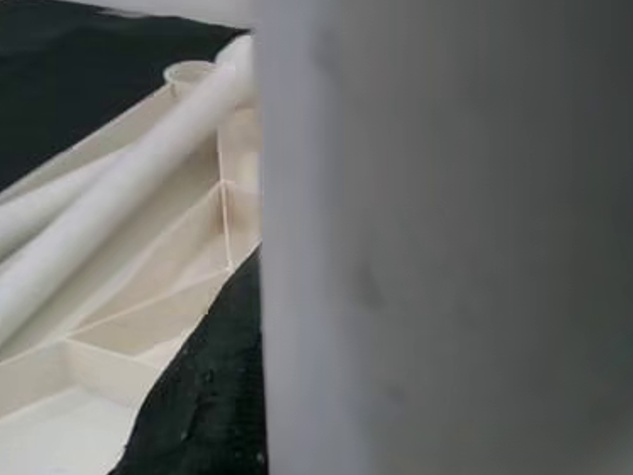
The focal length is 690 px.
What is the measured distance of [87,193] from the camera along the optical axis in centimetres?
43.7

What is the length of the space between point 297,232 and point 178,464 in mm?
23

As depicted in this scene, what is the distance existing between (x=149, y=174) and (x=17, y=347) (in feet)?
0.47

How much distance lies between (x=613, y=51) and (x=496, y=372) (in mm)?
24

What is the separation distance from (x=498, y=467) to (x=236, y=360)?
0.100 feet

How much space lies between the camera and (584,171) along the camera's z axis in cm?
4.5

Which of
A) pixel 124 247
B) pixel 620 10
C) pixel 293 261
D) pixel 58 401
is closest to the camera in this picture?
pixel 620 10

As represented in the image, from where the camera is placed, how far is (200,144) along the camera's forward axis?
508 mm

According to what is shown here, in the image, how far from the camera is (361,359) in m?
0.06

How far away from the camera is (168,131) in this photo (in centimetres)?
49.1

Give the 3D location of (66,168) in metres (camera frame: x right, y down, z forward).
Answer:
(-0.155, -0.045, 0.446)

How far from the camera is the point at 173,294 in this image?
389 mm

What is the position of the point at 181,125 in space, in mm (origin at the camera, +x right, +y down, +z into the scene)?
(-95, -81, 499)

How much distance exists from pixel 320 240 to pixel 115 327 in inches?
13.12

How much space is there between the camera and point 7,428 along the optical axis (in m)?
0.33

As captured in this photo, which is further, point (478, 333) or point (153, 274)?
point (153, 274)

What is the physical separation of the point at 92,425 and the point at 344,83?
0.915ft

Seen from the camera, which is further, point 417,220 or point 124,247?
point 124,247

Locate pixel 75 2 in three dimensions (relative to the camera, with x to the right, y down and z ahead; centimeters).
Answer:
(-29.4, -28.9, 85.1)

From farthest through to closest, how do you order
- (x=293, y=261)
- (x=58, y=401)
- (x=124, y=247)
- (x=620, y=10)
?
(x=124, y=247) > (x=58, y=401) > (x=293, y=261) > (x=620, y=10)

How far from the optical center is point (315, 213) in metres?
0.06

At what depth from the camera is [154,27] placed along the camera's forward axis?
75.7cm
